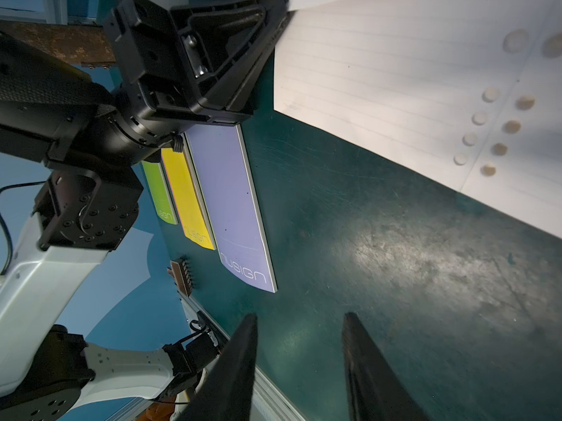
[request] Looking down from my wrist, is the white page at column 561, row 183 off to my left? Write 1 for yes and 0 for no.
[reply] 0
[request] Looking down from my wrist, is the purple notebook off to my left? Write 1 for yes and 0 for no.
[reply] 1
[request] Distance the end effector must still advance to draw even with the purple notebook in mm? Leave out the unit.
[reply] 224
[request] As the gripper's camera sees it, which way, up or down, to aim at the purple notebook?
[reply] up
[request] Self-check: in my camera frame, up or down to aim at the white page at column 561, row 183?
[reply] up
